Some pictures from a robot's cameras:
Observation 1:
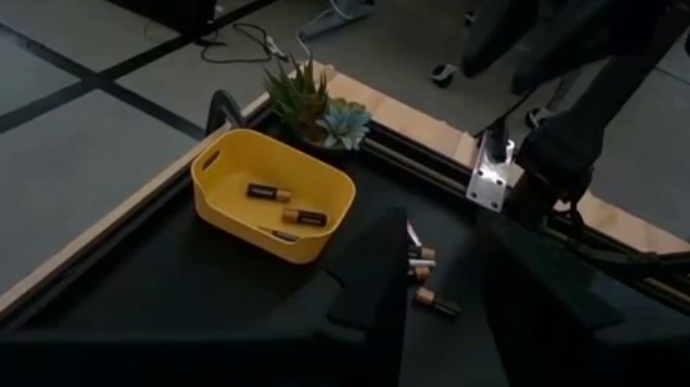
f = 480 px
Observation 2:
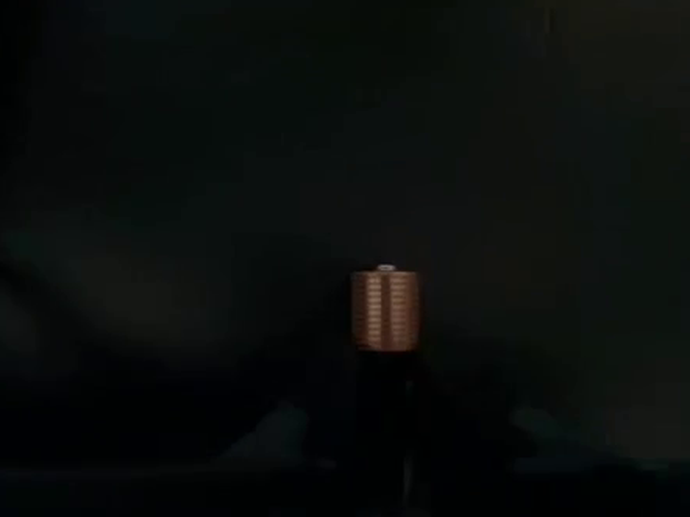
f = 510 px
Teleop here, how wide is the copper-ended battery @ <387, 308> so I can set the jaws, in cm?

1.3

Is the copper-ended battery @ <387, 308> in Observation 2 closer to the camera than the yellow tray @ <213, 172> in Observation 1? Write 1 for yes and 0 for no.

1

